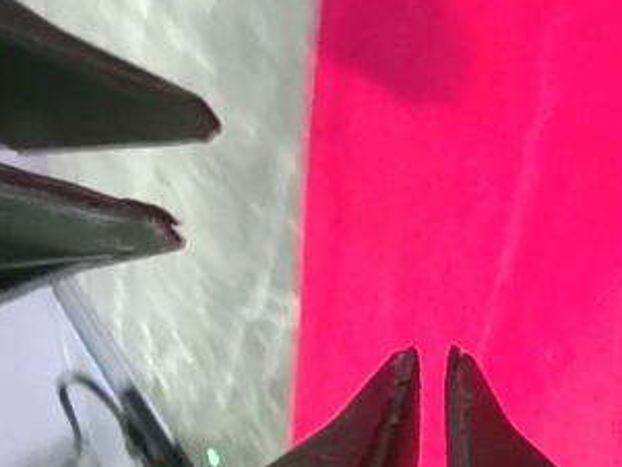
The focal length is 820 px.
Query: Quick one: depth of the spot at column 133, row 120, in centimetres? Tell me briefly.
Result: About 22.6 centimeters.
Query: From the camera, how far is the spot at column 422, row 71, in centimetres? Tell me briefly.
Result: 22.1 centimeters, roughly.
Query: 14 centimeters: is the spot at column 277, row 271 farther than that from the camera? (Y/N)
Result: Y
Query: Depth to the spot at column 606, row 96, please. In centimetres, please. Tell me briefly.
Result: 16.2 centimeters.
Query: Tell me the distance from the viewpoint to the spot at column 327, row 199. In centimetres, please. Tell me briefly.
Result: Roughly 29.3 centimeters.
